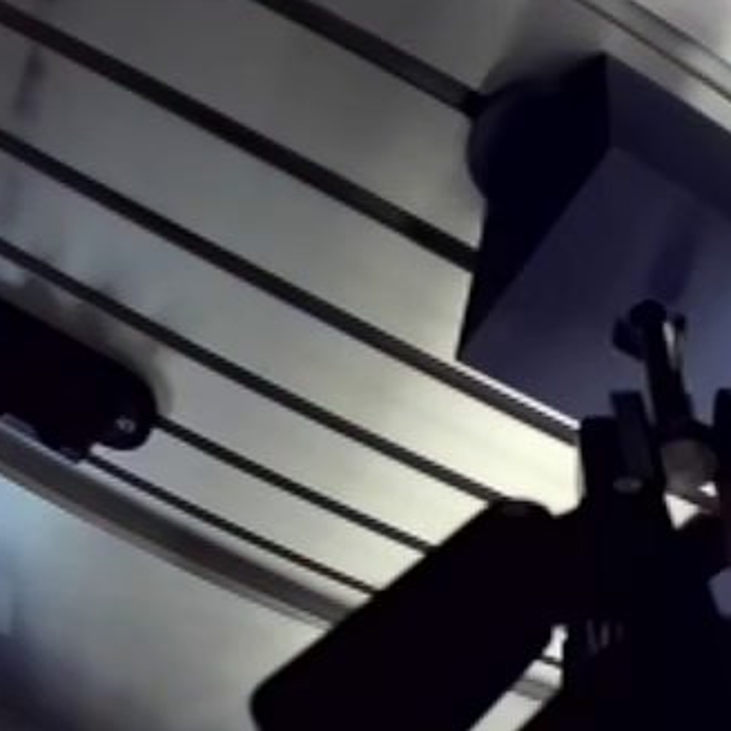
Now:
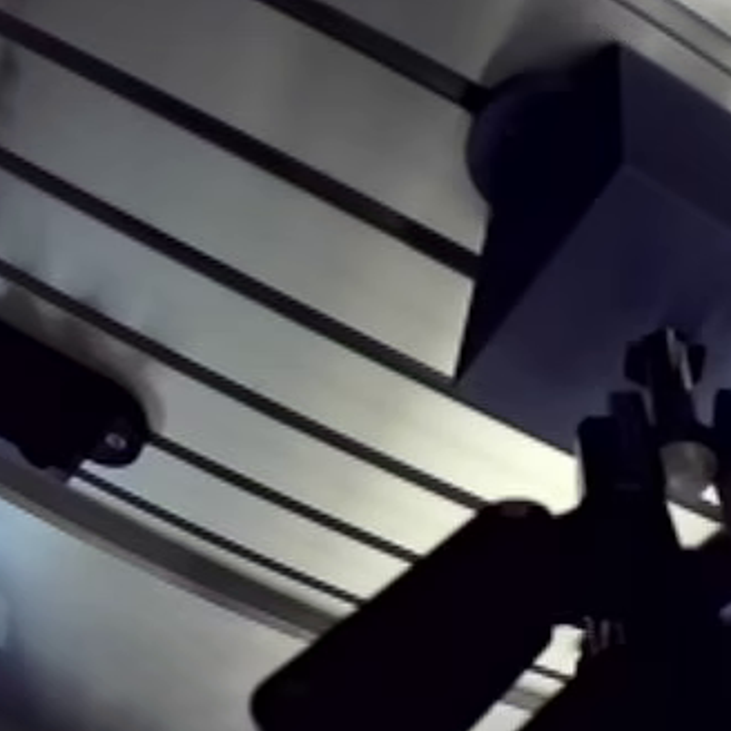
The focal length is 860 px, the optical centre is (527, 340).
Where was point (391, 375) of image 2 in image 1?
[390, 361]
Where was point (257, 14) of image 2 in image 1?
[271, 23]
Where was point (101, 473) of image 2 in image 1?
[108, 455]
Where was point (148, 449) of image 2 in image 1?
[155, 432]
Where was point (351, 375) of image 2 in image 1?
[351, 360]
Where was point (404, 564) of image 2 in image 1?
[398, 546]
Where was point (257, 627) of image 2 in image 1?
[259, 609]
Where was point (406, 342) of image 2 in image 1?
[405, 329]
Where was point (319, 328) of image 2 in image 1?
[323, 316]
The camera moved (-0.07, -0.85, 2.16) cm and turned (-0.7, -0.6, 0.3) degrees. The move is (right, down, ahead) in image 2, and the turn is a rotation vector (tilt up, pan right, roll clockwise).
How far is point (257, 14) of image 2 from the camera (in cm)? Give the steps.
Match in image 1: (271, 23)
Lens distortion: too large to triangulate
Depth by eye ≈ 22.0 cm
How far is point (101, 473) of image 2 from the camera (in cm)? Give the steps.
Match in image 1: (108, 455)
Lens distortion: too large to triangulate
Depth by eye ≈ 35.5 cm
